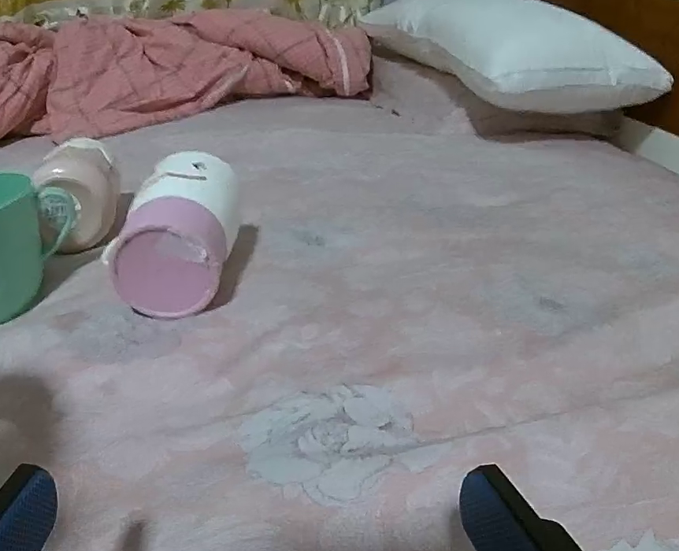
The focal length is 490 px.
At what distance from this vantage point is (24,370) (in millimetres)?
208

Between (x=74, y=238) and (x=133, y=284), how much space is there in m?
0.128

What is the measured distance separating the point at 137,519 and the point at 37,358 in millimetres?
130

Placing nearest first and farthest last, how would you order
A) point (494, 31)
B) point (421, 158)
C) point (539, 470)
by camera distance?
point (539, 470)
point (421, 158)
point (494, 31)

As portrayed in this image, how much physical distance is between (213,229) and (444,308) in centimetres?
13.8

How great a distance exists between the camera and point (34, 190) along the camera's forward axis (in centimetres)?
26.9

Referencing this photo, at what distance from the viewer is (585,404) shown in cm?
19.6

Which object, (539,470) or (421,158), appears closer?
(539,470)

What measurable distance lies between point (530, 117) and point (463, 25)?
0.632 ft

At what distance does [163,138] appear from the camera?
0.689 meters

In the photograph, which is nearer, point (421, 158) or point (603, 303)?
point (603, 303)

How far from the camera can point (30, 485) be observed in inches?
3.15

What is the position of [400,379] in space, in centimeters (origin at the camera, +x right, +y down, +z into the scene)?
(2.8, 4.6, 21.2)

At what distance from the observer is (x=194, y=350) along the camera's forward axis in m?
0.231

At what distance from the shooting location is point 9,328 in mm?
247

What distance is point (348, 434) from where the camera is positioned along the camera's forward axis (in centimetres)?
17.8

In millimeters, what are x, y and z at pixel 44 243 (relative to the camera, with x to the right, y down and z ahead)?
(-208, -28, 299)

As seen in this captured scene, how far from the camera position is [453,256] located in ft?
1.128

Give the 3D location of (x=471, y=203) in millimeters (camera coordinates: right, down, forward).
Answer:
(129, -71, 457)

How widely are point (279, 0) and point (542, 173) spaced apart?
83.6 centimetres

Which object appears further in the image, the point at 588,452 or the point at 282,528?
the point at 588,452

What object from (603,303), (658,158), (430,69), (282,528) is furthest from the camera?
(430,69)

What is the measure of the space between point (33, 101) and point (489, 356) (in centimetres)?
98.3
